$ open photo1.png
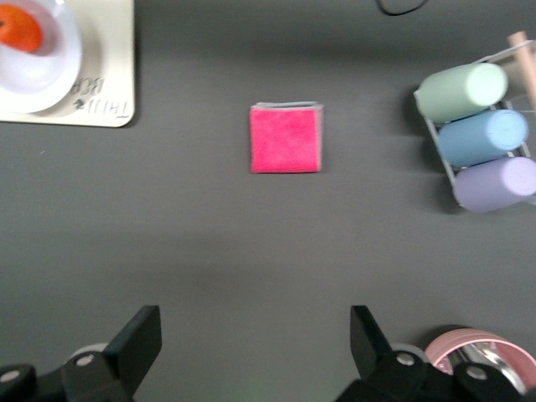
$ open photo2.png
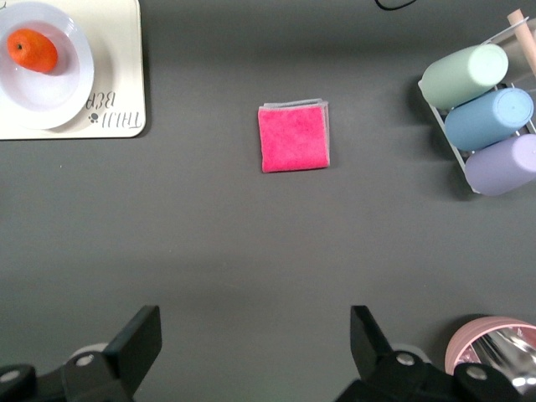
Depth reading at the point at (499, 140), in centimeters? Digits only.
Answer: 45.0
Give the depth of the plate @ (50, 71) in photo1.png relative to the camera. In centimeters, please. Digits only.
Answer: 59.0
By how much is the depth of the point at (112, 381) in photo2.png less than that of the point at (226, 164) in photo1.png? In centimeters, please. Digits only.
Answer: 49.9
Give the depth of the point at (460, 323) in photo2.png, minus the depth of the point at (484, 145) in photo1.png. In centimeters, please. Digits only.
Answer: 17.3
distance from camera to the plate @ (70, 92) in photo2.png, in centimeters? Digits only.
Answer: 62.0
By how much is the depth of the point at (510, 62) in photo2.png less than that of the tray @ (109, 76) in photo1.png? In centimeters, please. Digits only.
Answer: 13.7
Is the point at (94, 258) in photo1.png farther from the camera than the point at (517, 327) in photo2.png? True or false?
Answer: true
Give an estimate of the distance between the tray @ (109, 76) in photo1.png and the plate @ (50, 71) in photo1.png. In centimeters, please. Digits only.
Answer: 11.3
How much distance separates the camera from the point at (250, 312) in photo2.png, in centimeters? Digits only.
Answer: 64.2
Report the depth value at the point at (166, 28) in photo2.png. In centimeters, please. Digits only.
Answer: 58.9
